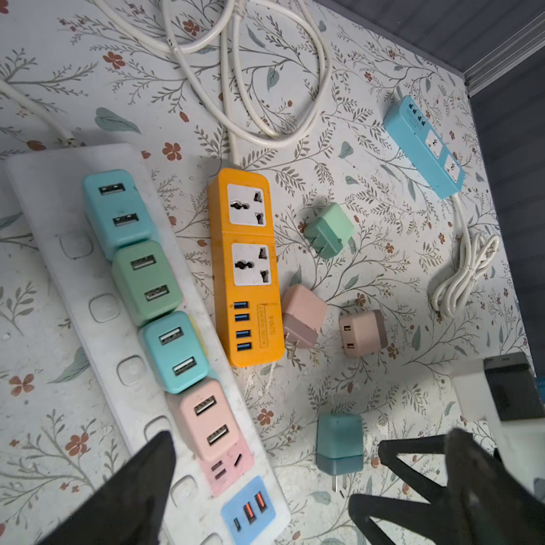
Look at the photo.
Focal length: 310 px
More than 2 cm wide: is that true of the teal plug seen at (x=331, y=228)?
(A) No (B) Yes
B
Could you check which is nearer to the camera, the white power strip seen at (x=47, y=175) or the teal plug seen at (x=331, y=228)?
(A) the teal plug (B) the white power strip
B
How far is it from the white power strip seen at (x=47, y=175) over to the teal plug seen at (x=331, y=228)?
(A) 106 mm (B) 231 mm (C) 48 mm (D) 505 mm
B
